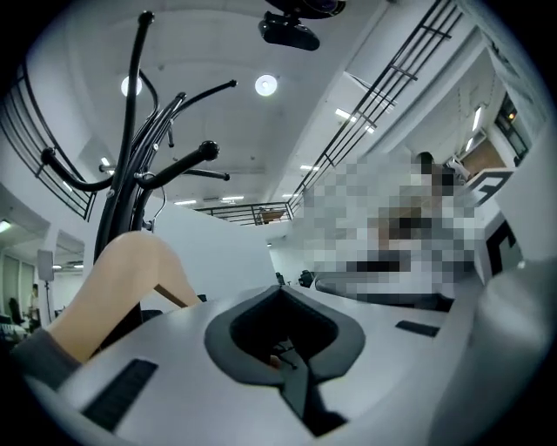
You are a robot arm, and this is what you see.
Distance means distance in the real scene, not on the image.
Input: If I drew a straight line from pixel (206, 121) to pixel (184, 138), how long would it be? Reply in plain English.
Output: The actual distance between pixel (206, 121) and pixel (184, 138) is close to 0.96 m.
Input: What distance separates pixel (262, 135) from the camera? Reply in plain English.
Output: The distance between the lens and pixel (262, 135) is 4.19 m.
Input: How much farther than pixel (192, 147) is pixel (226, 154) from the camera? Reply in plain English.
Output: The range offset of pixel (226, 154) beyond pixel (192, 147) is 0.78 m.
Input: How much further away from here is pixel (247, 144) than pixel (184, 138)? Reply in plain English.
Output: The extra depth of pixel (247, 144) over pixel (184, 138) is 1.02 m.
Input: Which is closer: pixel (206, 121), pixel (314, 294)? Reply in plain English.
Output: Between pixel (206, 121) and pixel (314, 294), the one that comes first in depth is pixel (314, 294).
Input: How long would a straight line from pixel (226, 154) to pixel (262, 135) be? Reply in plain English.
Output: The distance separating pixel (226, 154) and pixel (262, 135) is roughly 1.55 m.
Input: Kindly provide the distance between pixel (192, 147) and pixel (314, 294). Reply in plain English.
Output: From pixel (192, 147) to pixel (314, 294) it is 5.51 m.
